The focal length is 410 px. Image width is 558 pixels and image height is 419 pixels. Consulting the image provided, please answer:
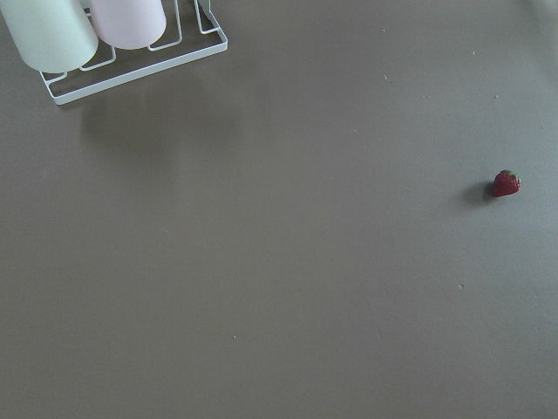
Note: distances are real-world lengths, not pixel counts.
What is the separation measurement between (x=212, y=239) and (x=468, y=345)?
321 mm

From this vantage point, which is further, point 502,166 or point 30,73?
point 502,166

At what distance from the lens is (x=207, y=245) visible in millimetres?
460

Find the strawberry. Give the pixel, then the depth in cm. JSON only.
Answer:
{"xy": [506, 183], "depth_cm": 52.5}

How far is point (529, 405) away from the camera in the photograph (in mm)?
458

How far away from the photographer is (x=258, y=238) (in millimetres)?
472

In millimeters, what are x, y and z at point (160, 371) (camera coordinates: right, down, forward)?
(-120, 161, 409)

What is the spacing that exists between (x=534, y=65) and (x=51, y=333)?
2.503 ft

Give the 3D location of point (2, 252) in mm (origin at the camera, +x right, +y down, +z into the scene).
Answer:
(-290, 43, 423)

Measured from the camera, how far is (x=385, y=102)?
1.867ft

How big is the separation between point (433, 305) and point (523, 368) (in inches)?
4.95

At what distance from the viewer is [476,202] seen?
53.8 cm

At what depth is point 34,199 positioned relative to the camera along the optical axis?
0.446m

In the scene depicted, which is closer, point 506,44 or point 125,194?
point 125,194

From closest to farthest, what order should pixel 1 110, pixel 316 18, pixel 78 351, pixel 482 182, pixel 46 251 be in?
1. pixel 78 351
2. pixel 46 251
3. pixel 1 110
4. pixel 482 182
5. pixel 316 18

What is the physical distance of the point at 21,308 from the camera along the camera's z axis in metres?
0.408

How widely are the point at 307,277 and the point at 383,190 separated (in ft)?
0.504

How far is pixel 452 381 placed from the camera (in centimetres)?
45.4
